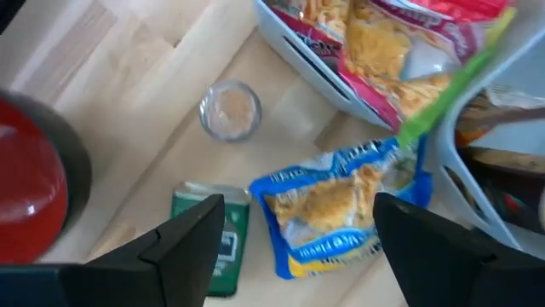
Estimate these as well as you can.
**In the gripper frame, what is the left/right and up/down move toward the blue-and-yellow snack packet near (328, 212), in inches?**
Go 0.9 inches right and 1.5 inches down.

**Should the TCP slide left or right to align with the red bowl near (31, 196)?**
Left, as far as I can tell.

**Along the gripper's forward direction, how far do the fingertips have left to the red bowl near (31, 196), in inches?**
2.6 inches or so.

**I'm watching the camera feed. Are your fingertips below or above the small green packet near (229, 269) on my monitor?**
The fingertips appear above the small green packet near (229, 269) in the photo.

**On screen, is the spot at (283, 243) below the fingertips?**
Yes.

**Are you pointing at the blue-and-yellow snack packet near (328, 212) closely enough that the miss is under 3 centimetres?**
no

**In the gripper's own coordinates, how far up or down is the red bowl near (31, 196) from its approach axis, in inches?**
It's 1.3 inches down.

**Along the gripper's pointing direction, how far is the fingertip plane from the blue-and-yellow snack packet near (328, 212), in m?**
Close to 0.057 metres.

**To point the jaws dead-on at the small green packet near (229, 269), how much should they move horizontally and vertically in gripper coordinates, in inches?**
Go 1.8 inches left and 3.8 inches down.

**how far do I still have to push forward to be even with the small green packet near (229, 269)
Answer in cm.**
7.2 centimetres or so.

